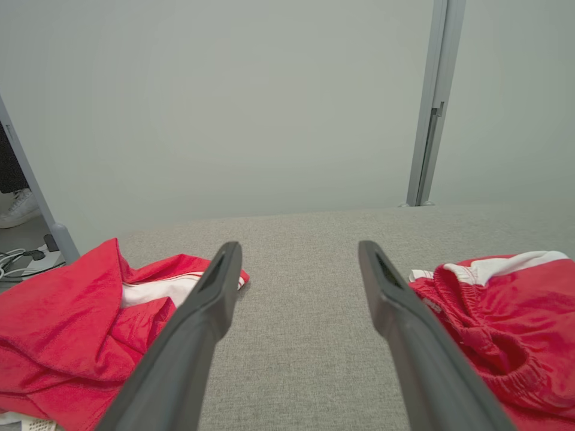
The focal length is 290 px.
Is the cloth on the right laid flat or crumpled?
It is crumpled in a heap.
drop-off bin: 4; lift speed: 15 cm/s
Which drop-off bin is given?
The drop-off bin is 4.
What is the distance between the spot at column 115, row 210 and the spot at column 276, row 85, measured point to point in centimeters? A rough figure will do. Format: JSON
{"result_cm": 54}
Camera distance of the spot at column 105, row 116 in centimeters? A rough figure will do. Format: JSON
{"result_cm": 71}
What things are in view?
Two red and white cloth items, gripper fingers, a grey surface, pale panels, cables, part of a shoe
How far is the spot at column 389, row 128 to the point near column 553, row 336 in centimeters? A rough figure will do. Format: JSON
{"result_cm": 61}
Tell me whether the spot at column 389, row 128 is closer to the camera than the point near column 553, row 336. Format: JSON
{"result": false}
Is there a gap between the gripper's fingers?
Yes, there is.
